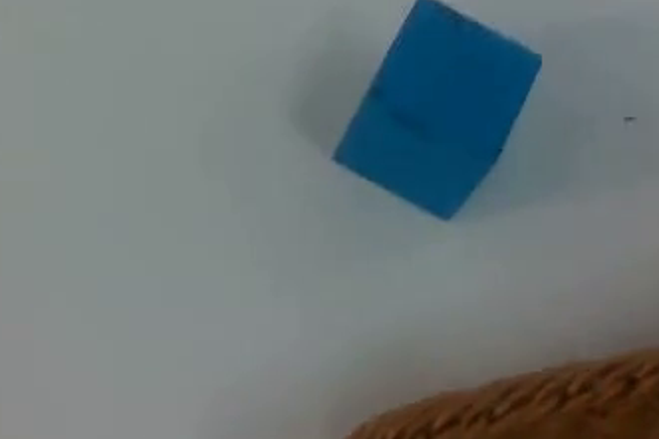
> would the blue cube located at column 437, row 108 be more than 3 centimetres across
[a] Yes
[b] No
[a]
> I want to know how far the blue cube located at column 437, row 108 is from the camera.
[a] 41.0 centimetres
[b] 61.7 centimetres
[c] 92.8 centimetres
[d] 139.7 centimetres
[a]
